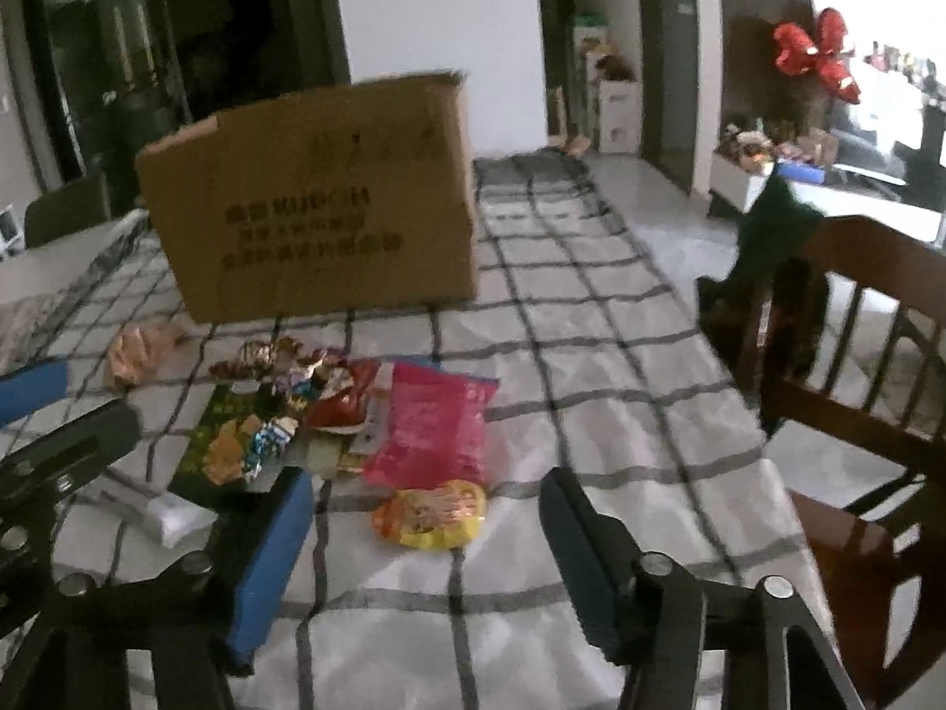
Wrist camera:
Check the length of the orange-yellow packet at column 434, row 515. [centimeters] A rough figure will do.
About 5 cm.
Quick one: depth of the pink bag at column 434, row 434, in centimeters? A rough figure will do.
20 cm or so.
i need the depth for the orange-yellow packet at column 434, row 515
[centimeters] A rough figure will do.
The camera is 17 cm from the orange-yellow packet at column 434, row 515.
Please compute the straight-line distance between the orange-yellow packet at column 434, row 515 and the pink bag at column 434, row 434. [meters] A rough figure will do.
roughly 0.04 m
